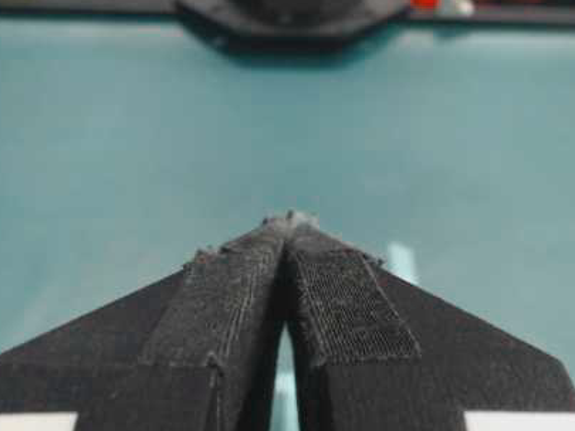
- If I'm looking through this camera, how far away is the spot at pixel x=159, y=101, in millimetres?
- 650 mm
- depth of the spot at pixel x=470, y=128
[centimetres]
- 63.4 cm
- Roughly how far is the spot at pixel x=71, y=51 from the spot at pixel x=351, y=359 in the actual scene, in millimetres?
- 670 mm
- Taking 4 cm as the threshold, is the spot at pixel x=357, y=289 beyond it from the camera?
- yes
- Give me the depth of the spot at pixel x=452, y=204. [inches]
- 22.3 in
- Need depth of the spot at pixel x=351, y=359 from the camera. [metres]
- 0.070 m
